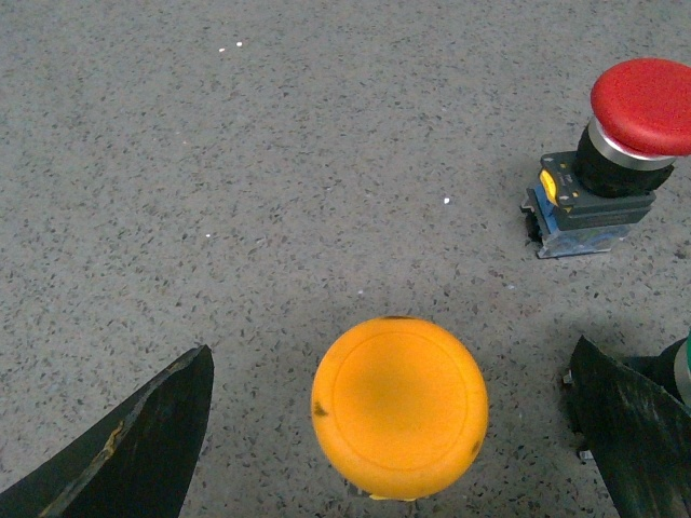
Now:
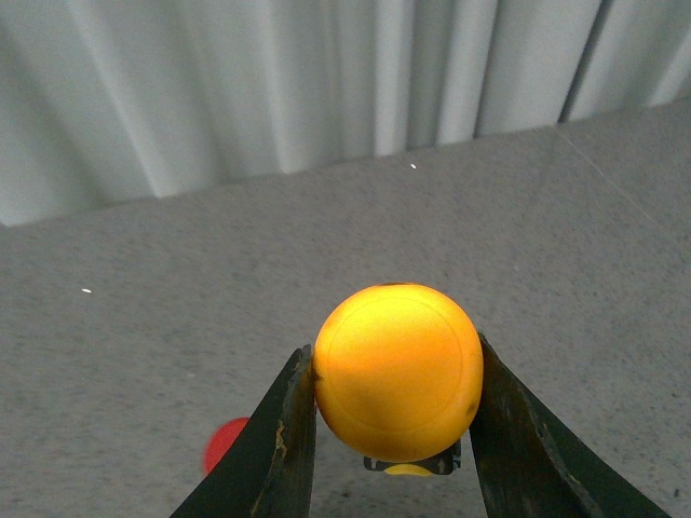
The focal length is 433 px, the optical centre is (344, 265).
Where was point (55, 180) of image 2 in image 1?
out of view
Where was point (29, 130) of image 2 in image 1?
out of view
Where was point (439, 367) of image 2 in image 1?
moved
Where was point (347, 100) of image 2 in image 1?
out of view
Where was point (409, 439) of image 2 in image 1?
moved
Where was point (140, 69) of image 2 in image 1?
out of view
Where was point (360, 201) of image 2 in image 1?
out of view
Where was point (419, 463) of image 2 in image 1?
on the gripper
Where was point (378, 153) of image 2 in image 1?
out of view
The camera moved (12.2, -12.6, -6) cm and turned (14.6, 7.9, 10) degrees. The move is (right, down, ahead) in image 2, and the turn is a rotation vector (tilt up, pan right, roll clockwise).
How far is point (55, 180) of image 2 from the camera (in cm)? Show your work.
Same point in image 1: out of view, so can't triangulate
Depth by eye: about 43.8 cm
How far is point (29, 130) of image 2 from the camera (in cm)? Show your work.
Same point in image 1: out of view, so can't triangulate
Depth by eye: about 39.8 cm
